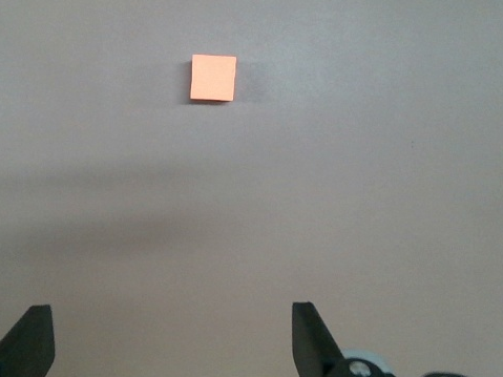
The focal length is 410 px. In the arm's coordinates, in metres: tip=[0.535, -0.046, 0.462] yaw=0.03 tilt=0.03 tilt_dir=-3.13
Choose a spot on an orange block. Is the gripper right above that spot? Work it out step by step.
Orange block: at (212, 83)
Spot straight below the gripper: (199, 165)
Gap right in the picture ≈ 0.021 m
Gap up in the picture ≈ 0.119 m
Picture right, in the arm's axes = (cos(yaw), sin(yaw)) = (cos(0.03), sin(0.03)) = (1.000, 0.030)
Picture up, in the arm's axes = (-sin(yaw), cos(yaw)) = (-0.030, 1.000)
Move = gap right × picture right + gap up × picture up = 0.021 × (1.000, 0.030) + 0.119 × (-0.030, 1.000) = (0.017, 0.120) m
Goal = tip + move = (0.535, -0.046) + (0.017, 0.120) = (0.552, 0.074) m
Length of the move = √(0.017² + 0.120²) = 0.121 m
Lined up (within 0.02 m)? 0.121 ≥ 0.02, so no
